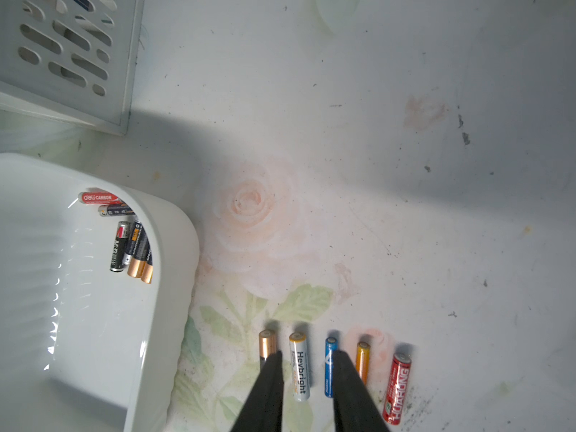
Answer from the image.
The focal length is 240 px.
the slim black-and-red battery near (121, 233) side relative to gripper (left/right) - left
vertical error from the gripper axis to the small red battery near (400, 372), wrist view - down by 3.5 inches
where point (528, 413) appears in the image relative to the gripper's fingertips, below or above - below
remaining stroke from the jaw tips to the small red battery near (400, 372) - 2.2 inches
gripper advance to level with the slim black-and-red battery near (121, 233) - 4.9 inches
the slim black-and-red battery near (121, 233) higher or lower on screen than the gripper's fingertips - higher
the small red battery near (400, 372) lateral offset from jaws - right by 3.0 inches
